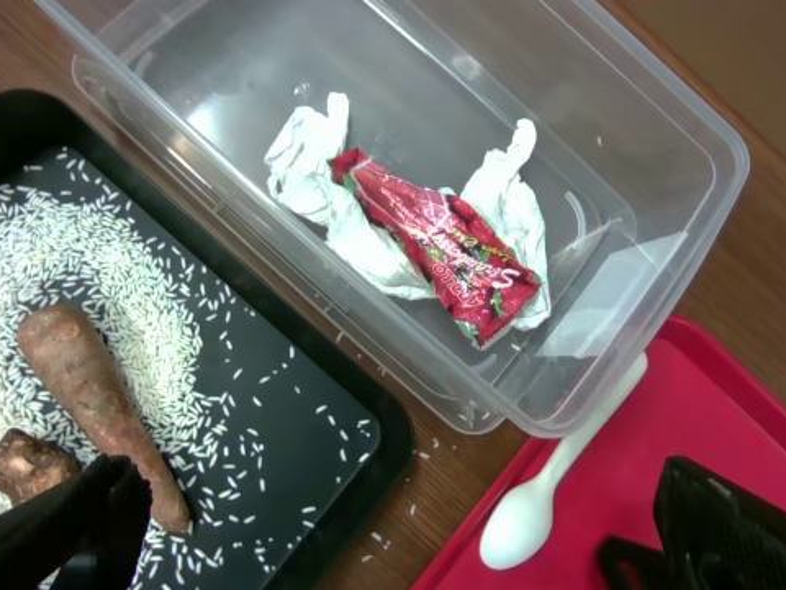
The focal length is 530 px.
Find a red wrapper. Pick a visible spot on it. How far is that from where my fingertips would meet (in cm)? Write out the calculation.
Where the fingertips would meet: pixel (396, 487), depth ≈ 9.5 cm
Red wrapper: pixel (457, 251), depth ≈ 29.8 cm
Forward = object depth - fingertip depth = 29.8 - 9.5 = 20.3 cm
Right of the fingertips ≈ 3.2 cm
Down from the fingertips ≈ -6.0 cm
Straight-line distance = √(forward² + right² + down²) = √(20.3² + 3.2² + (-6.0)²) = 21.4 cm
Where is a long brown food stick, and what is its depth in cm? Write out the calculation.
Position in the image: (61, 341)
Edge pixels: (37, 312), (189, 521)
Size in the image = √((189 - 37)² + (521 - 312)²) = 258 px
Real size ≈ 12.4 cm
Depth = focal length × real size / size in the image = 530 × 12.4 / 258 = 25.5 cm
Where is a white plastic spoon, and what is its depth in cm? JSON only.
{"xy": [519, 523], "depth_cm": 29.0}
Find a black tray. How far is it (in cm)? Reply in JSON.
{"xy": [20, 123], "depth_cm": 27.2}
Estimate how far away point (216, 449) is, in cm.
28.0
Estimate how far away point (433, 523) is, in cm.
29.6
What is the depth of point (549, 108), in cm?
33.2
